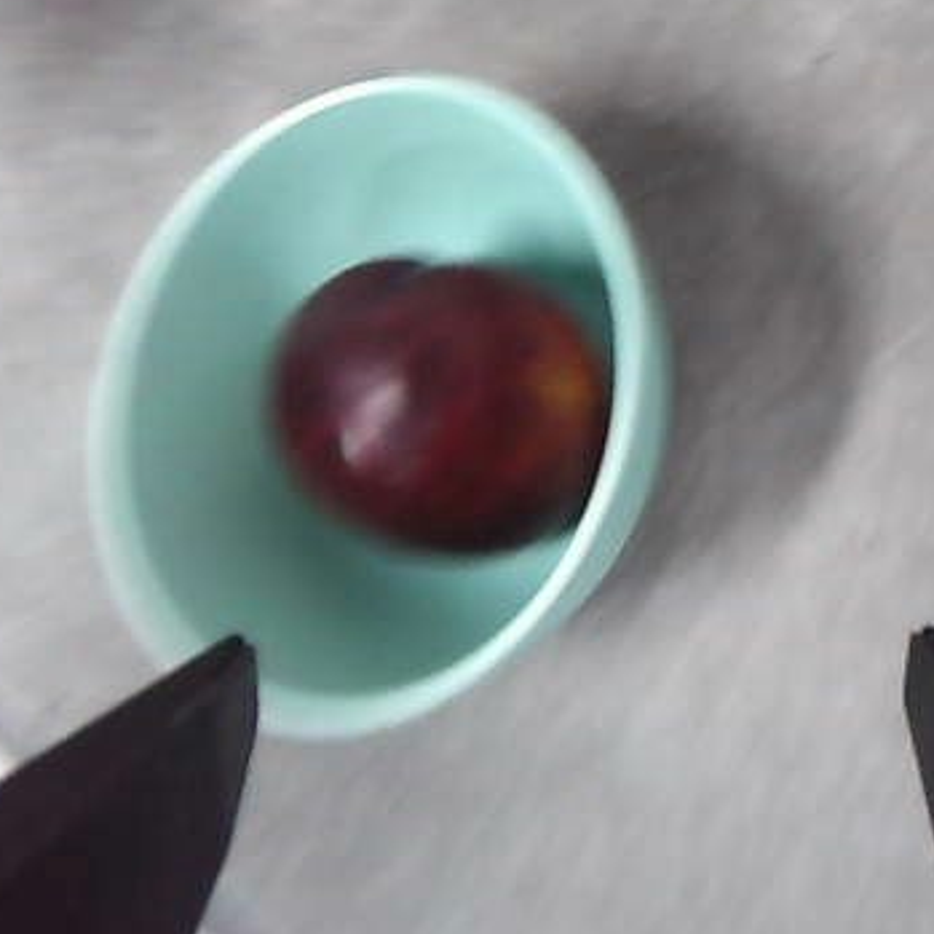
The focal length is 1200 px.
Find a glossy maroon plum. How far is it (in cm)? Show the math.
Pixel: (437, 392)
Endpoints: (427, 546), (448, 265)
Apparent span = sqrt((448 - 427)^2 + (546 - 265)^2) = 282 px
True span: about 5.3 cm
Depth = focal length * true span / apparent span = 1200 * 5.3 / 282 = 22.6 cm
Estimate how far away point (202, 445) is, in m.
0.256
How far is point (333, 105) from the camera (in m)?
0.236
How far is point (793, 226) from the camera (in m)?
0.250
